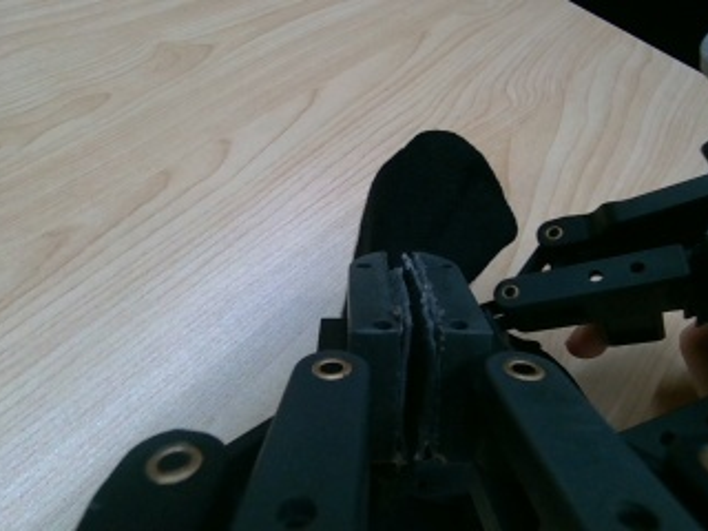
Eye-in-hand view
Prompt: Distance of the point at [523, 65] from camera < 10 cm? Format: JSON
Response: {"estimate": false}

Prompt: Checking: how far is the point at [178, 200] from my camera right now? In centimeters, please. Format: JSON
Response: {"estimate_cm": 20.1}

Prompt: Measure the straight-line distance from the point at [193, 158] to the point at [534, 43]. In centimeters, please. Format: JSON
Response: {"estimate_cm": 26.8}

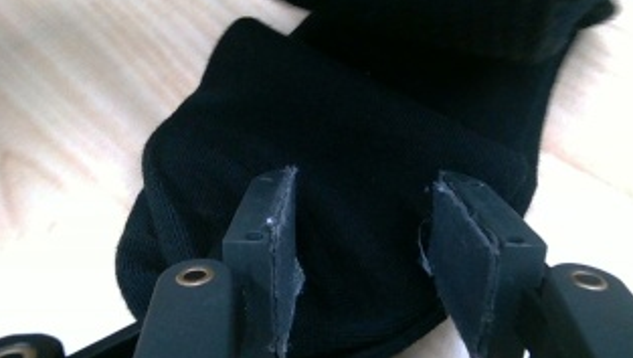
Prompt: Distance of the point at [534, 179] from camera < 25 cm? Format: JSON
Response: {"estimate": true}

Prompt: Checking: how far is the point at [298, 356] from my camera right now? In centimeters, please. Format: JSON
Response: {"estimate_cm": 8.7}

Prompt: Measure the straight-line distance from the point at [298, 356] to the point at [534, 179]. In centimeters, please. Format: JSON
Response: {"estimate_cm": 7.5}

